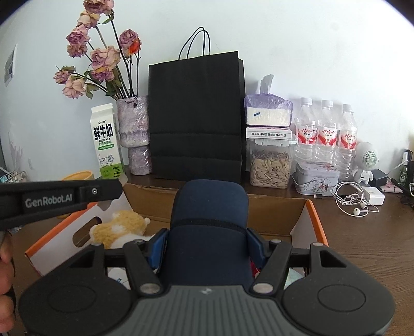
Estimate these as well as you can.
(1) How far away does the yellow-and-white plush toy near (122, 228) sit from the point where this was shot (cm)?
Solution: 23.8 cm from the camera.
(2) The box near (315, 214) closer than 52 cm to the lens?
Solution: yep
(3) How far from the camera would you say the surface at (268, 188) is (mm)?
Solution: The depth is 454 mm.
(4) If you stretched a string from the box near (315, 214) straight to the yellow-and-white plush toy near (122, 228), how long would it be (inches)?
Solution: I get 9.9 in.
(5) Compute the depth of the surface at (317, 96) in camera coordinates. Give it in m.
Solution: Maybe 0.425 m.
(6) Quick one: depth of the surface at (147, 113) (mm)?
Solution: That's 502 mm.
